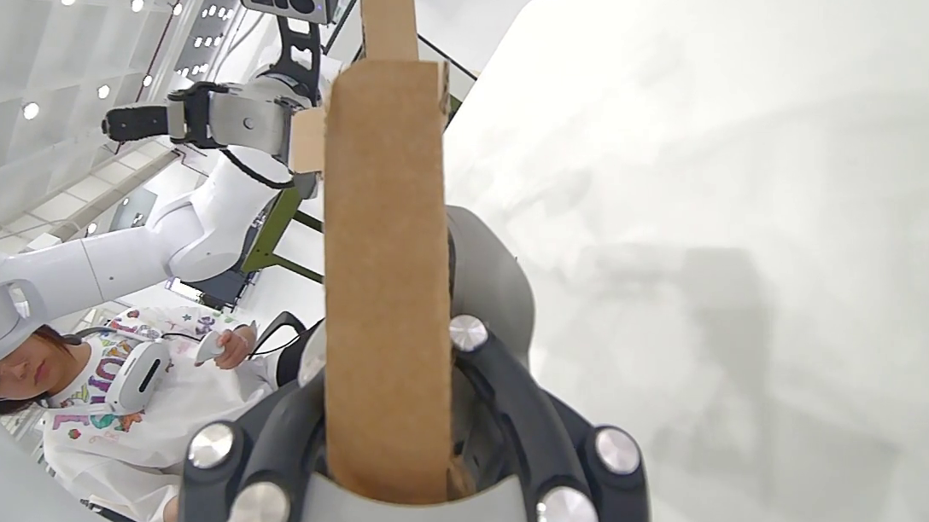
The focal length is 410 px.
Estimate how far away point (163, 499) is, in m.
0.792
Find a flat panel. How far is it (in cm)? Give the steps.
Position in the image: (384, 279)
Edges: (323, 216), (445, 213)
Size in pixels = √((445 - 323)² + (216 - 213)²) = 122 px
Physical size ≈ 2.3 cm
Depth = focal length × physical size / size in pixels = 410 × 2.3 / 122 = 7.7 cm
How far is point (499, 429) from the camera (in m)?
0.080
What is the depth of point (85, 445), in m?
0.740
